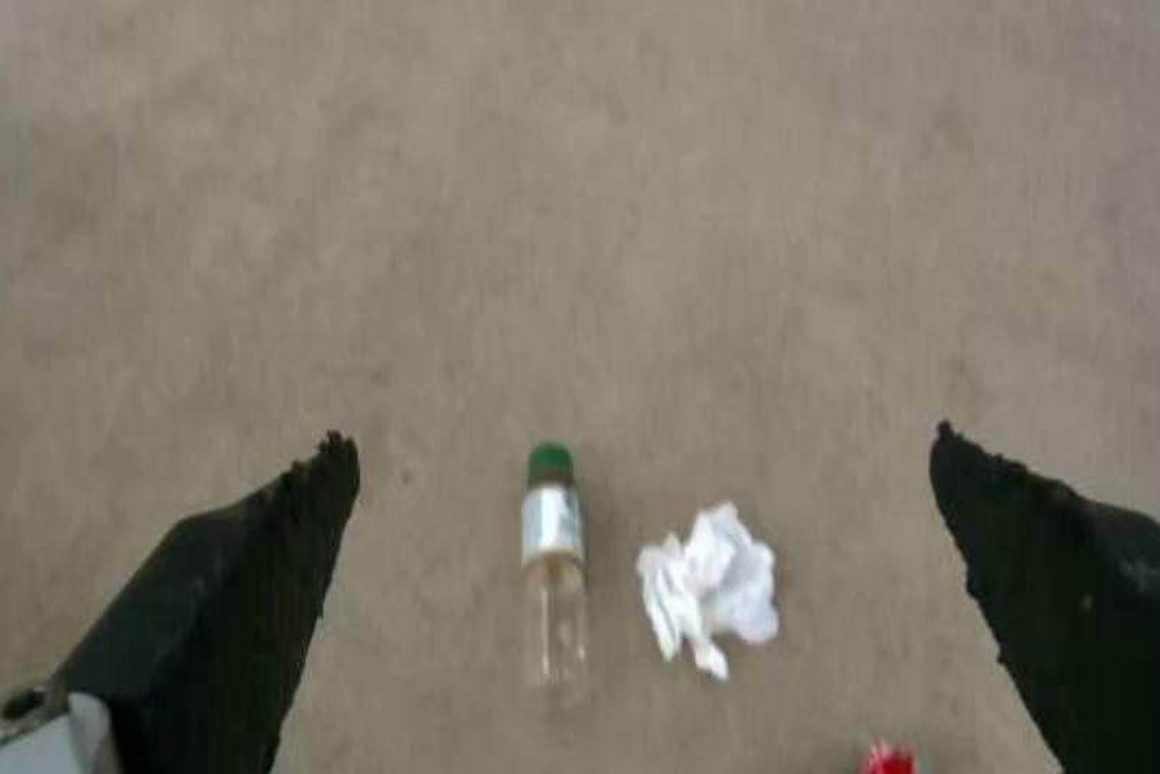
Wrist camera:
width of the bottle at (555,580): 5 cm.
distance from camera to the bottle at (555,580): 56 cm.
